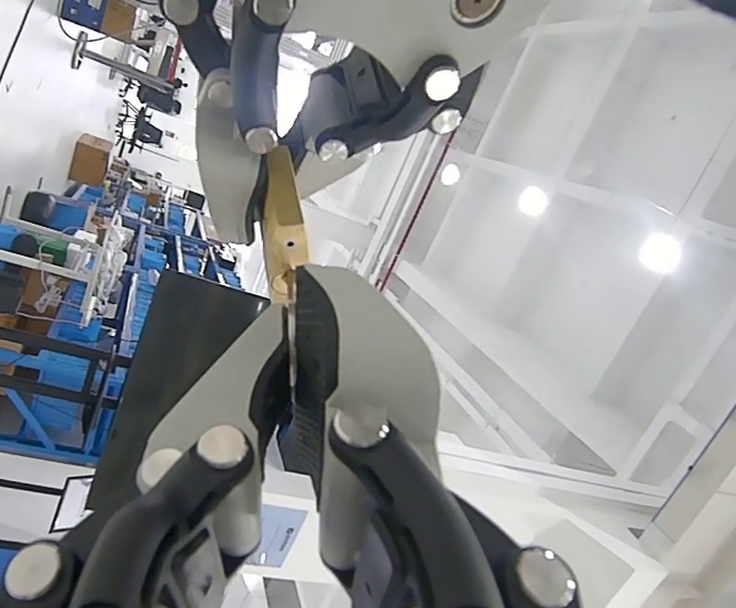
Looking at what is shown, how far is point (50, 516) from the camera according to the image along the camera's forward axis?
2.966 m

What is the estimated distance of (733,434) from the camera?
10.377 ft

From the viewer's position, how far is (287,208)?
0.462 feet

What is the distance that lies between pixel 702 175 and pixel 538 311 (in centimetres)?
151.3

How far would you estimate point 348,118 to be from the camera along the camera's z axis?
0.476 ft

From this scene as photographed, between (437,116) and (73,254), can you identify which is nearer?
(437,116)

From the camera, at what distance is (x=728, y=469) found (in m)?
3.172

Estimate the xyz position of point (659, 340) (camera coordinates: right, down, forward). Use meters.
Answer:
(1.981, 0.243, 3.958)

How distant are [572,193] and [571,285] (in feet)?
2.465

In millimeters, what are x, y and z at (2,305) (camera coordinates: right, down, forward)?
(-1459, 3, 1920)

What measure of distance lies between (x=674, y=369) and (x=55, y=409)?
383.3cm

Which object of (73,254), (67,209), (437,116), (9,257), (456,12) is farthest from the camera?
(67,209)

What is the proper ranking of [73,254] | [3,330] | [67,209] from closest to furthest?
[3,330] < [73,254] < [67,209]

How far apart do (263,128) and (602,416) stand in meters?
4.534

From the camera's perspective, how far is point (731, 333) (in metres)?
3.584

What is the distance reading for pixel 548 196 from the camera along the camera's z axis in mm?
4795

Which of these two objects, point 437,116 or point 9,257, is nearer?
point 437,116

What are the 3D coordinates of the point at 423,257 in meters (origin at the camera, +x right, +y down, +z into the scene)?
(0.647, -0.539, 6.111)

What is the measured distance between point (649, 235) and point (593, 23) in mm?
1906

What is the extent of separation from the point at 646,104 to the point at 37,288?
435.3cm

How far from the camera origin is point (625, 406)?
411.2 centimetres

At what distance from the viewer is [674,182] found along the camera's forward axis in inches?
157.70
